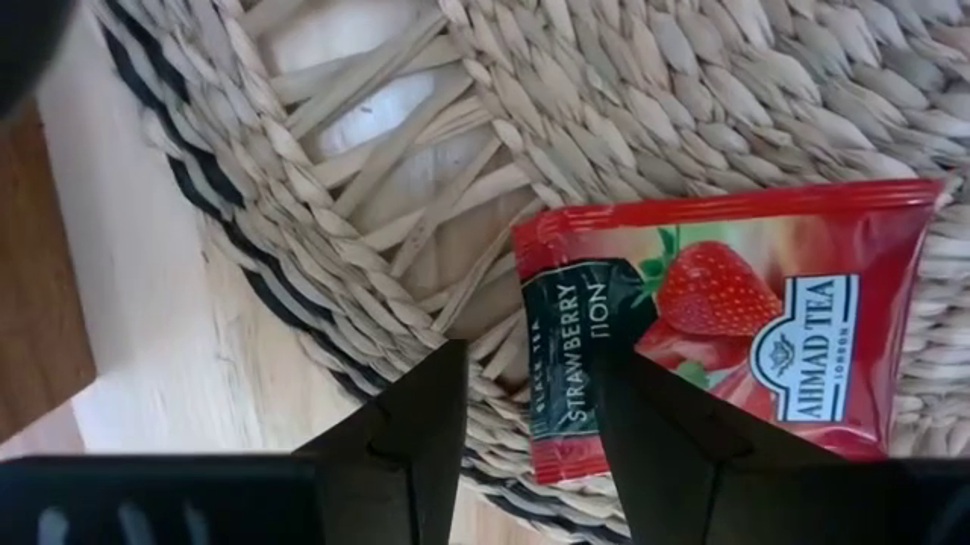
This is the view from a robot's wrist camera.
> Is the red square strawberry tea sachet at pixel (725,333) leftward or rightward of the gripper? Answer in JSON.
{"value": "right"}
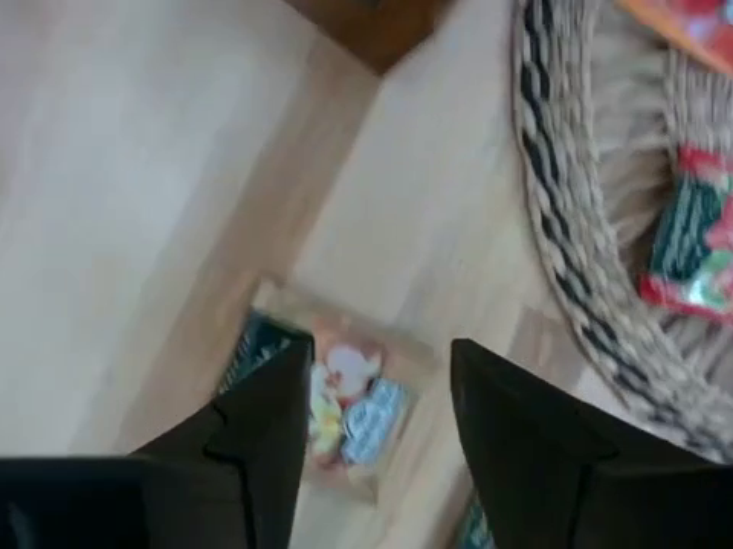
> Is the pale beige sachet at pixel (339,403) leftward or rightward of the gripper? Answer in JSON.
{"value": "left"}
